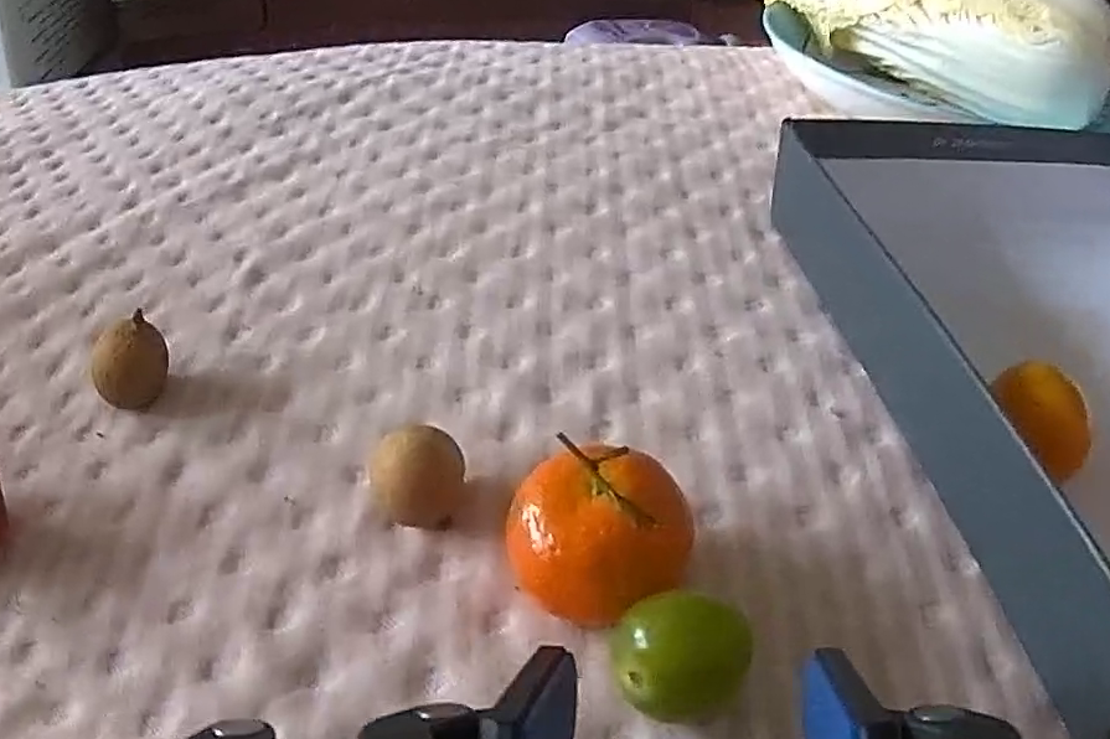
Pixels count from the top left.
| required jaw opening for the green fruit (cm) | 2.8 |
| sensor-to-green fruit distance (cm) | 17.5 |
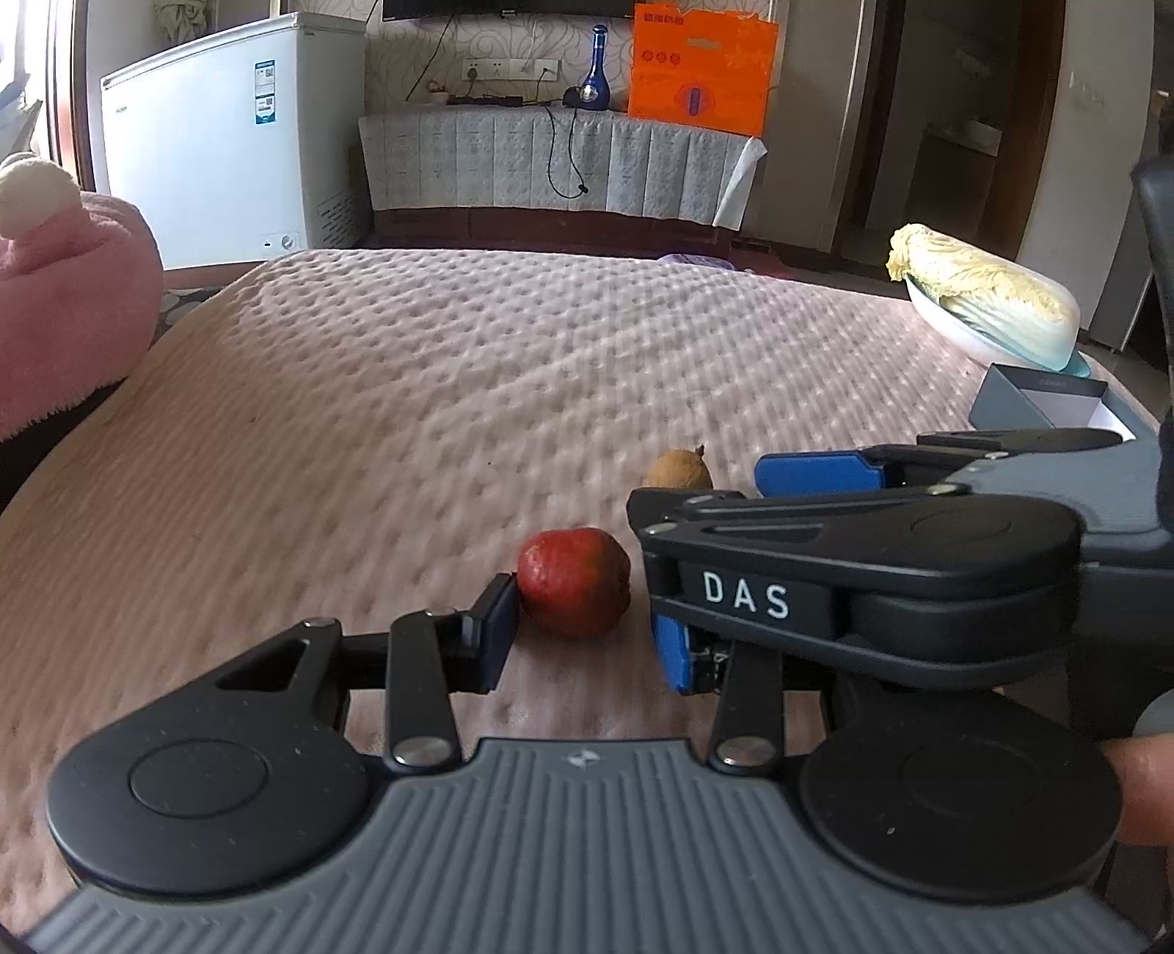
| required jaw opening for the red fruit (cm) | 3.1 |
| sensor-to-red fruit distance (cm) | 14.2 |
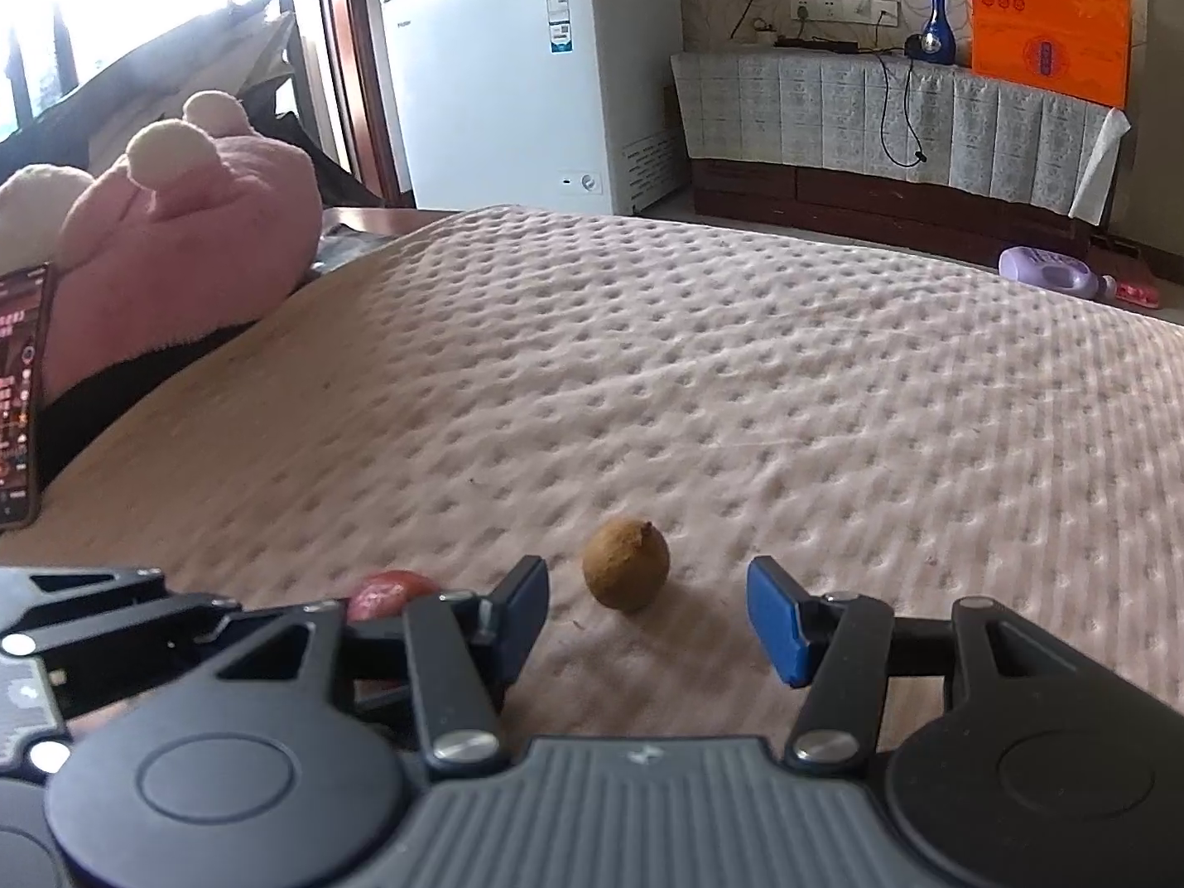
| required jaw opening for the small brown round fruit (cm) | 2.5 |
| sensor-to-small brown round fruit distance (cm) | 16.6 |
